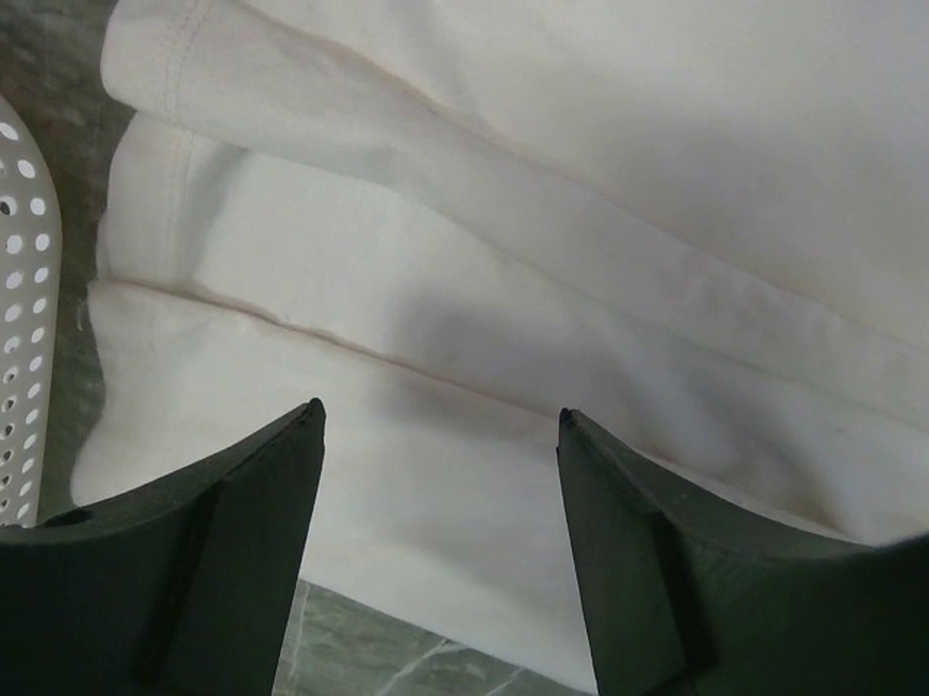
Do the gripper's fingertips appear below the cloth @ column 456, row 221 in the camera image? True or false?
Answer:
true
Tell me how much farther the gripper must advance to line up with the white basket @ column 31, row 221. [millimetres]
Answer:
60 mm
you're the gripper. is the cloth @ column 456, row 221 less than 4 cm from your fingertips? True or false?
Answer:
false
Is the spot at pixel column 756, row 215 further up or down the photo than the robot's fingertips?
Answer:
up
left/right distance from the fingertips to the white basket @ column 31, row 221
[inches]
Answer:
5.1 in left
